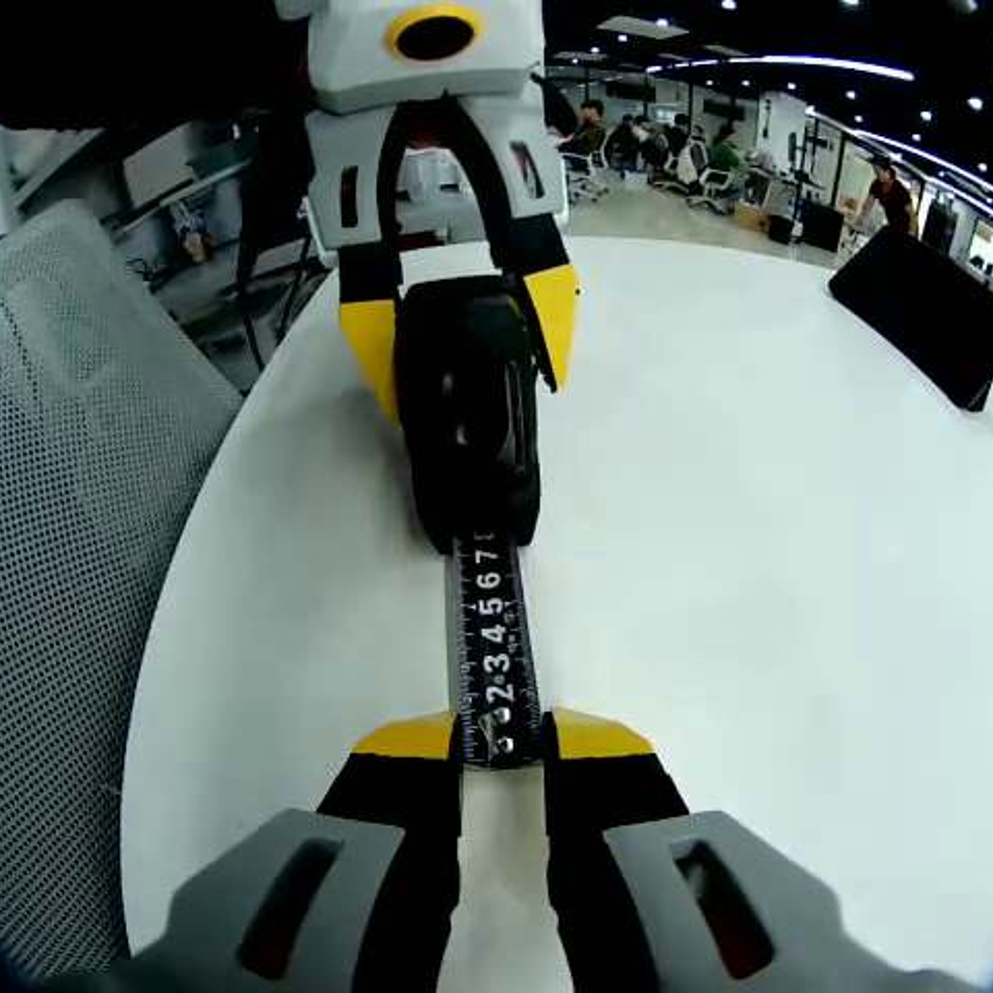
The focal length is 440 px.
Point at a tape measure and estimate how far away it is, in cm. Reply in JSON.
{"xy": [495, 656], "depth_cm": 12.9}
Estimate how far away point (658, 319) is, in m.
0.289
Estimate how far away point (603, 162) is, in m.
3.577
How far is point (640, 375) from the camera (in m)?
0.240
